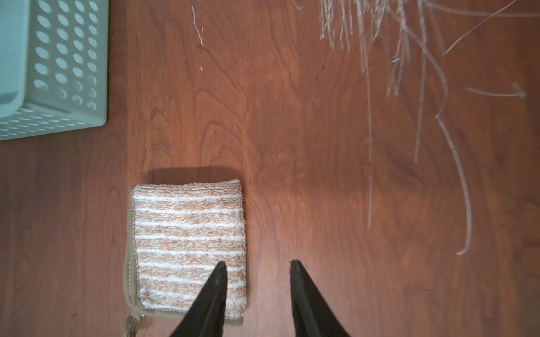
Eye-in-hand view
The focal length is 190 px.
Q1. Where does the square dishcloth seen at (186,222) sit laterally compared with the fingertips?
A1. 0.081 m left.

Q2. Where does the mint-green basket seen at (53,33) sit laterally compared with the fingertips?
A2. 0.217 m left.

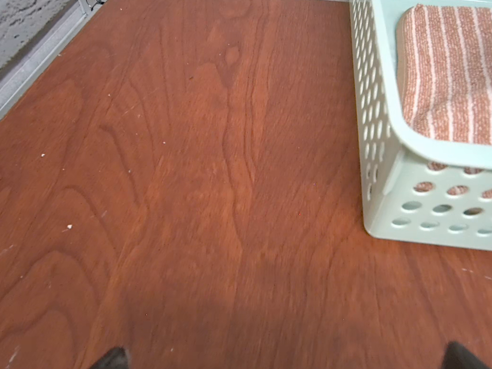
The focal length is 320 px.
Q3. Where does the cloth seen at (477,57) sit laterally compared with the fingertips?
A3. 0.153 m right.

